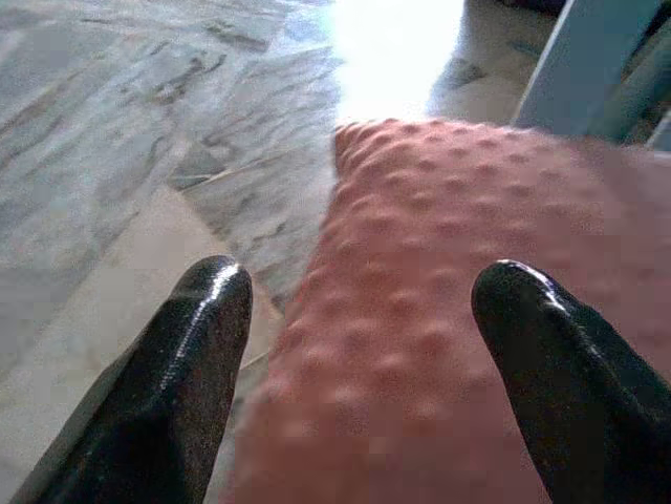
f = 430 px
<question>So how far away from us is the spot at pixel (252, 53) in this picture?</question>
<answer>1.041 m</answer>
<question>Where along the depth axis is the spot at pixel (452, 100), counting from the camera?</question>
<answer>1.021 m</answer>
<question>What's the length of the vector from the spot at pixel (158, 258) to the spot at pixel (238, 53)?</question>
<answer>0.644 m</answer>
